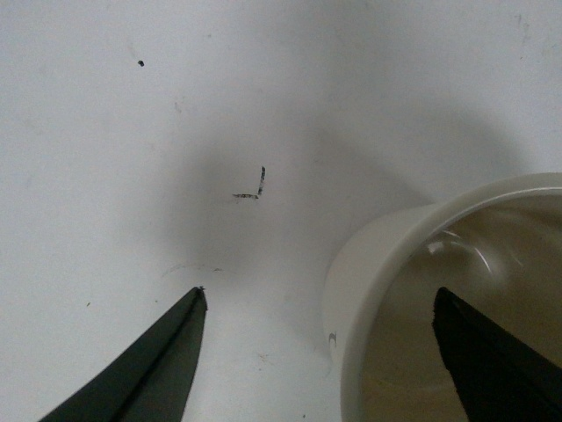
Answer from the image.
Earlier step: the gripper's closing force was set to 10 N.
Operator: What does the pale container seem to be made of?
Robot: It seems to be made of smooth plastic or glazed ceramic.
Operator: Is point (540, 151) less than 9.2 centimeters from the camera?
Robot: Nope.
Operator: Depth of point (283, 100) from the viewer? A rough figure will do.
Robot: 16 centimeters.
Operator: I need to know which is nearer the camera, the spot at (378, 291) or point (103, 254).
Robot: The spot at (378, 291).
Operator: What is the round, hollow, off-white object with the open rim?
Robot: It looks like a cup or a bowl.
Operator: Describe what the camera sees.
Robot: A pale, hollow container with a rounded rim sits on a white surface, partly cut off by the right edge of the view. The surface has a few small dark marks and soft shadows on it. Two dark gripper fingers reach in from the bottom, one of them over the container's opening.
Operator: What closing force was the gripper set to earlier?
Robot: The gripper's closing force was set to 10 N.
